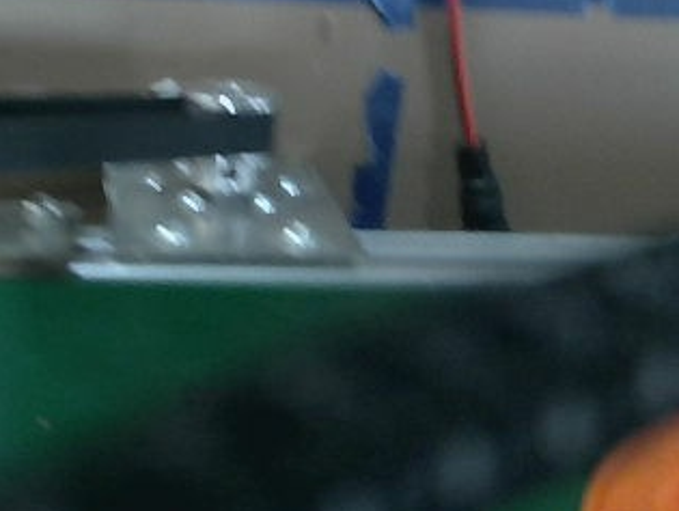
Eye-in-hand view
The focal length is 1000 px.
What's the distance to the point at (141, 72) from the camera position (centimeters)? approximately 23.8 cm
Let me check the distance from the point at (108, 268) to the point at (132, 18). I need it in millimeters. approximately 79 mm
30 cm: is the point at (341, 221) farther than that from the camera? no
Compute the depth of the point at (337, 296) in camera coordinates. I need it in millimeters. approximately 191 mm
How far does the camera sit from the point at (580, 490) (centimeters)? approximately 19.3 cm
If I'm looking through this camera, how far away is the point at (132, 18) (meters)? approximately 0.233 m
